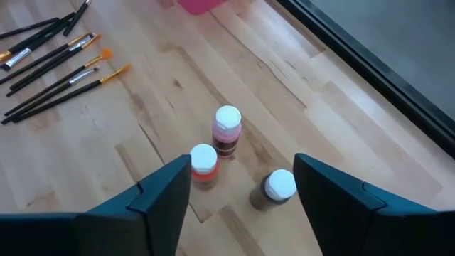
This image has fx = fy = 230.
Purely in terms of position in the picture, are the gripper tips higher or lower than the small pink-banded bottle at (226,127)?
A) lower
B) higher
A
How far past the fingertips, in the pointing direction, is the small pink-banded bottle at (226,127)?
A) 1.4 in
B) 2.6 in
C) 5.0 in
C
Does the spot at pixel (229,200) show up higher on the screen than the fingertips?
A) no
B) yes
A
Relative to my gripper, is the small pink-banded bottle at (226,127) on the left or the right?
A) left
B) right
A
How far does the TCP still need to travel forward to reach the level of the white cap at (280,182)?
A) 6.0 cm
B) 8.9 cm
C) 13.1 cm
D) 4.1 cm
B
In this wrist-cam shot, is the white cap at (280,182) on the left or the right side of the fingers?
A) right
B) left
A
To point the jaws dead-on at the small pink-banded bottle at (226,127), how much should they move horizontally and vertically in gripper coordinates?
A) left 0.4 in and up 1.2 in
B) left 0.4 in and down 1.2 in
B
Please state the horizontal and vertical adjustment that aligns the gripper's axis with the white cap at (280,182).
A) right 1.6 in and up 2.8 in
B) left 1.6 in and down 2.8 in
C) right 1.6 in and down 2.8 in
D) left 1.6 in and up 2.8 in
C
